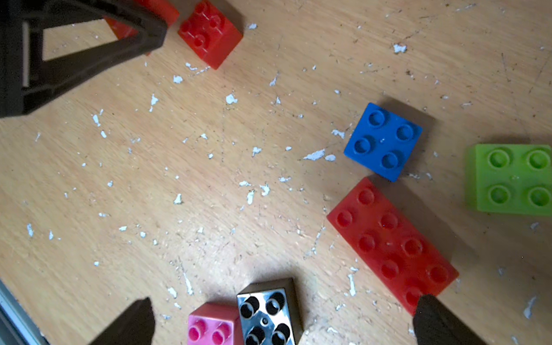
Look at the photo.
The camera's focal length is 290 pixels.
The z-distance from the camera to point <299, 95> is 195 millimeters.
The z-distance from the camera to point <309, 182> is 191 millimeters.
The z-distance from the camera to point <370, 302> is 178 millimeters.
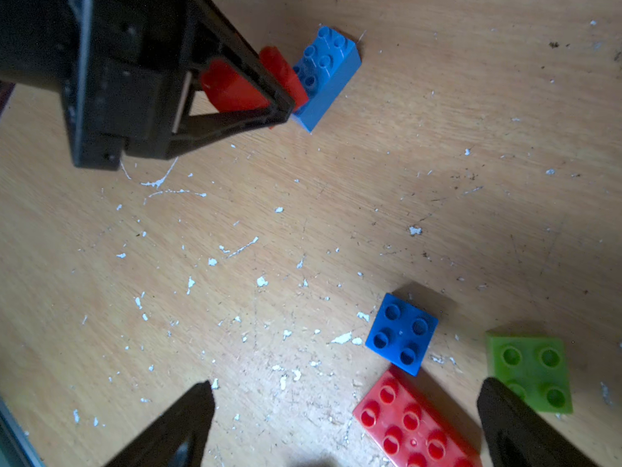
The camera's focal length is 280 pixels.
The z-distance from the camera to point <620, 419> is 121 millimeters.
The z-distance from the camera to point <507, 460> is 75 millimeters.
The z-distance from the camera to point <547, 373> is 121 millimeters.
